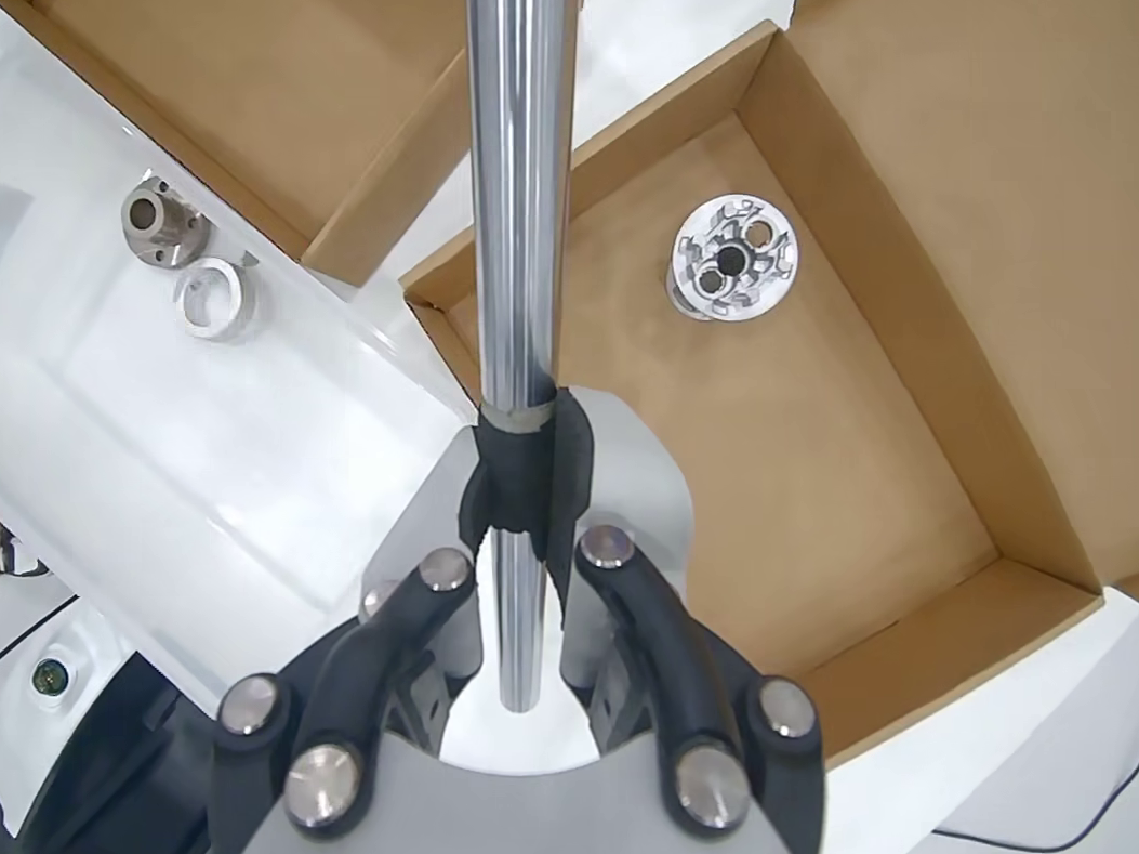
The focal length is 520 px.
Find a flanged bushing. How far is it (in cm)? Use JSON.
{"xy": [160, 225], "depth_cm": 29.4}
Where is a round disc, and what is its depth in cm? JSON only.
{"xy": [734, 261], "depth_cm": 24.1}
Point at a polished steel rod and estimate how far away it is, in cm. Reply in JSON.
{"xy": [512, 158], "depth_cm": 8.2}
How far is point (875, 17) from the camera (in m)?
0.20
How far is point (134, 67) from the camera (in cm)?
30.2
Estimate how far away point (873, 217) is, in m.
0.24
